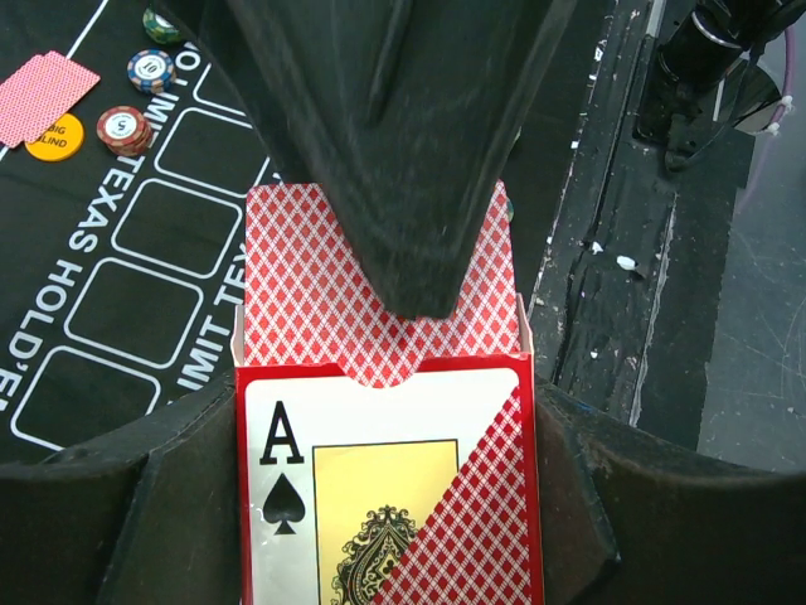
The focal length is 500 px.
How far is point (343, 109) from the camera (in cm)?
7.6
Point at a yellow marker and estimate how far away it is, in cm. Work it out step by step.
Position in the image: (63, 139)
Edge pixels: (36, 158), (81, 125)
Size in the image = √((81 − 36)² + (158 − 125)²) = 56 px
Physical size ≈ 4.7 cm
Depth = focal length × physical size / size in the image = 500 × 4.7 / 56 = 42.0 cm
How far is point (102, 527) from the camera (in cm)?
6.1
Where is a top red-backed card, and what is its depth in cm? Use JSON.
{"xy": [311, 309], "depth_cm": 11.2}
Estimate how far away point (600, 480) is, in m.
0.08
